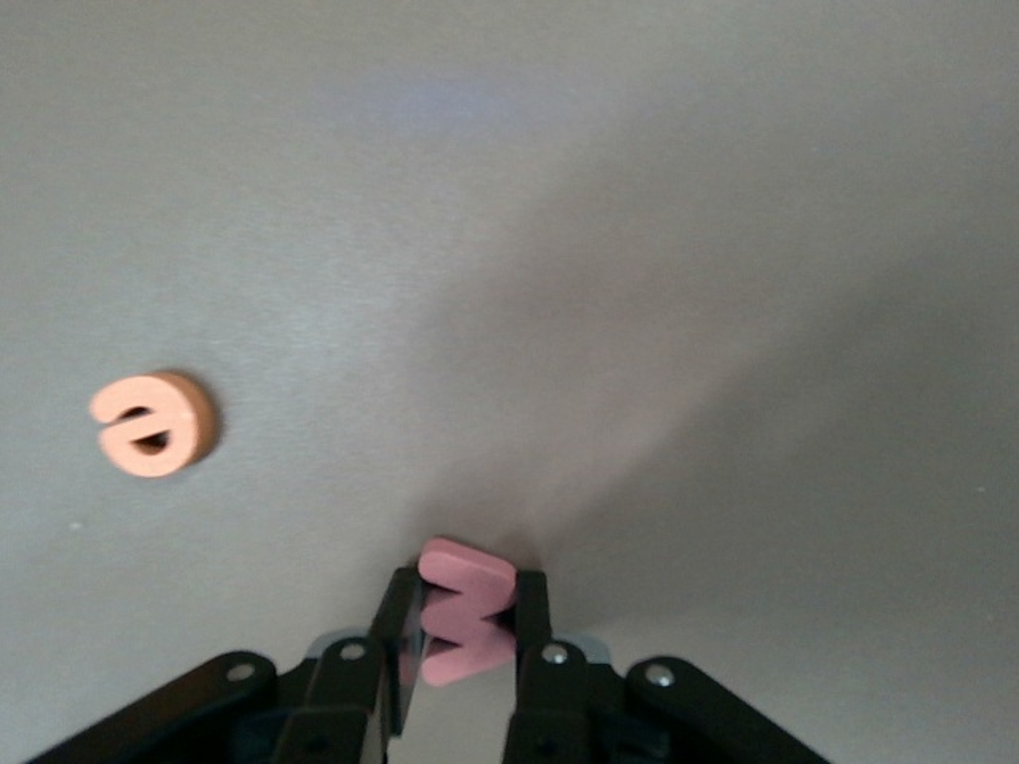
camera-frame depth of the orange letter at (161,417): 150 mm.
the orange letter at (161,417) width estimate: 28 mm.
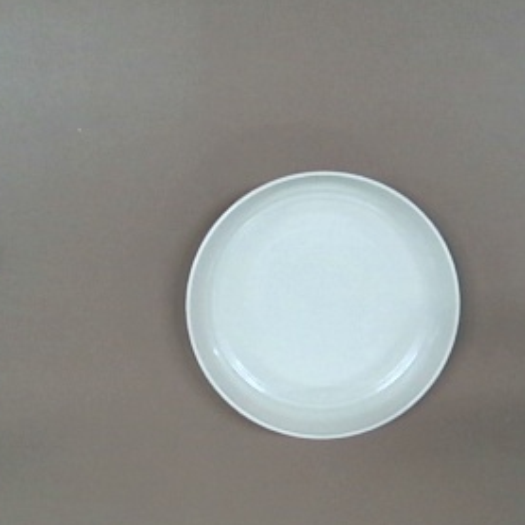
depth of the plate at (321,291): 546 mm.
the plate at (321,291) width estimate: 198 mm.
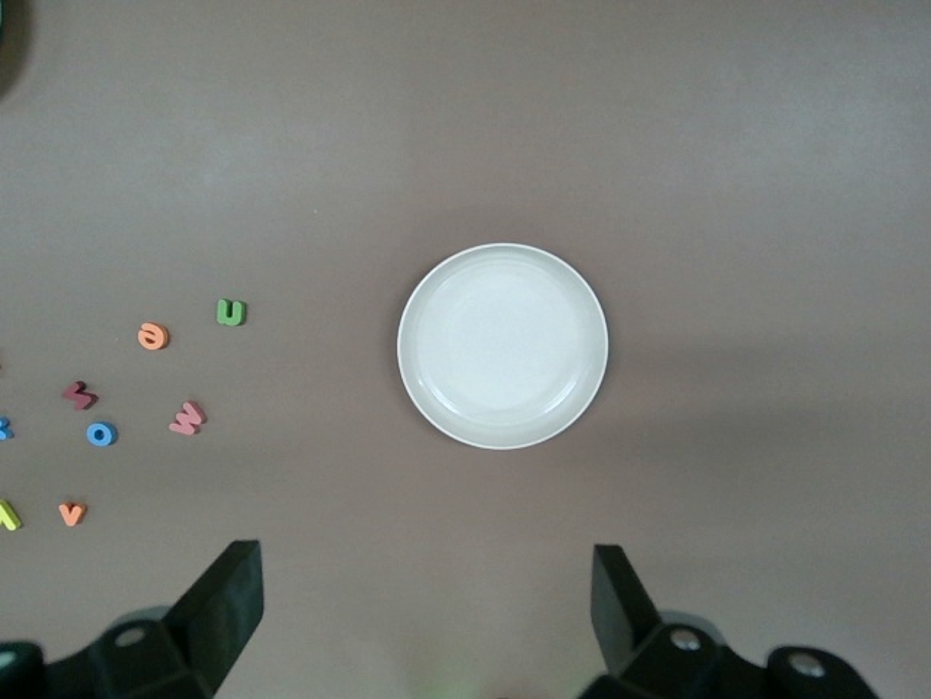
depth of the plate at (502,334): 546 mm.
